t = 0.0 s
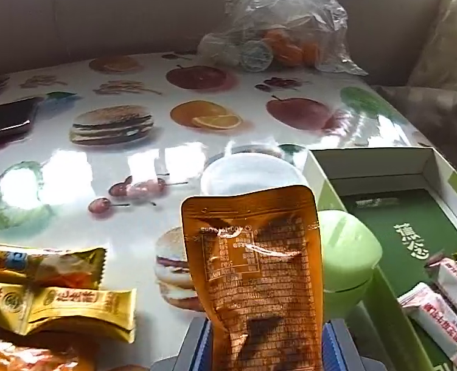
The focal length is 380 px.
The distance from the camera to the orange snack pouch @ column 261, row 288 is 12.8 cm.
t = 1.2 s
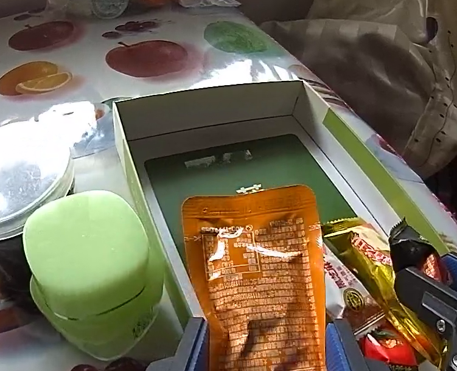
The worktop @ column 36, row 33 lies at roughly 38.8 cm from the camera.
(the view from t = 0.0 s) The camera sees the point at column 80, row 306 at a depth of 20.3 cm.
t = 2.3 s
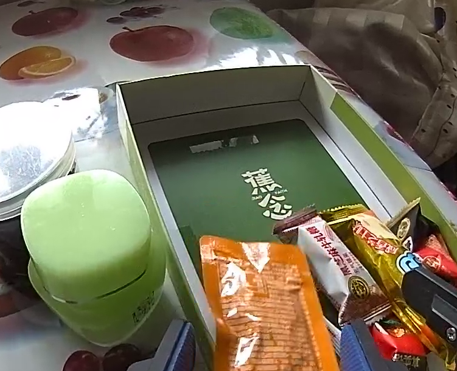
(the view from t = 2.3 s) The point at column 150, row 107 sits 24.7 cm from the camera.
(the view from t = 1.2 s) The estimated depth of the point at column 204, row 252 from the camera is 13.7 cm.
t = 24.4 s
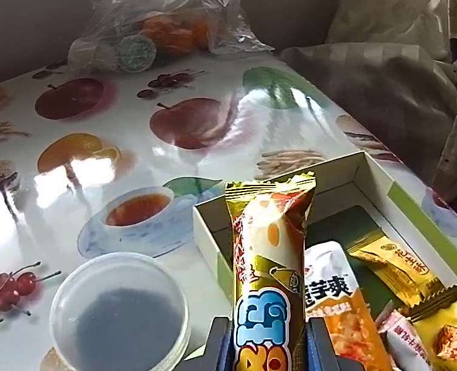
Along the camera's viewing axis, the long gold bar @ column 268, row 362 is 9.6 cm out.
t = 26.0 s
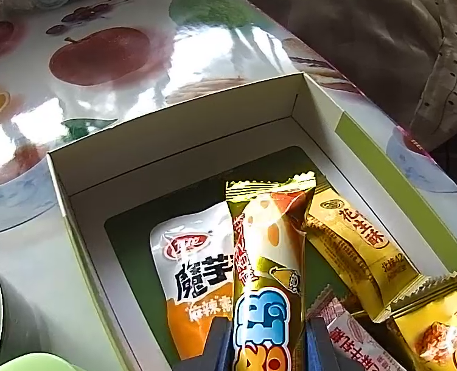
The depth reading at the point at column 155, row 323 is 15.2 cm.
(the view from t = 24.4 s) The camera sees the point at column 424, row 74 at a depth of 54.6 cm.
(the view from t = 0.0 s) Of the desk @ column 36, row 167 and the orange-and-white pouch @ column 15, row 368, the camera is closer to the orange-and-white pouch.
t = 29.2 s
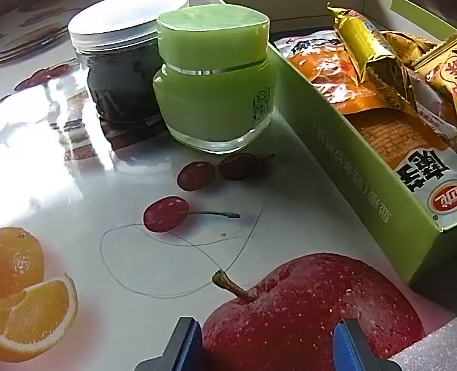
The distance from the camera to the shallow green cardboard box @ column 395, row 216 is 12.5 cm.
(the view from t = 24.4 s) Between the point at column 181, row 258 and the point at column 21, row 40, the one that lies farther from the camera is the point at column 21, row 40.
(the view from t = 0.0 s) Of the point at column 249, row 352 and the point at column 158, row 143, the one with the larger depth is the point at column 158, row 143.
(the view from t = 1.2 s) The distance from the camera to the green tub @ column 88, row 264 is 12.4 cm.
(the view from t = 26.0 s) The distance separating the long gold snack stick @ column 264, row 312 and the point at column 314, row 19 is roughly 49.0 cm.
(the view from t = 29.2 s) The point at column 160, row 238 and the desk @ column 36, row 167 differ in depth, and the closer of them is the point at column 160, row 238.
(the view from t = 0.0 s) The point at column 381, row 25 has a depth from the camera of 67.2 cm.
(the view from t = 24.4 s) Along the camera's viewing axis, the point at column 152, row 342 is 15.3 cm out.
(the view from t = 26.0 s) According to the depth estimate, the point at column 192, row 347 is 13.7 cm from the camera.
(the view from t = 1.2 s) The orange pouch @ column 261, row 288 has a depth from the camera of 12.9 cm.
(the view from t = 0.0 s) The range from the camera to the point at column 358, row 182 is 33.8 cm.
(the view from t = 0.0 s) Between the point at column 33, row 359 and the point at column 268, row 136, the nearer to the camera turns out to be the point at column 33, row 359.
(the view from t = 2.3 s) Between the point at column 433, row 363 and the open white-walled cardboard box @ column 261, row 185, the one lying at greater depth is the open white-walled cardboard box @ column 261, row 185.
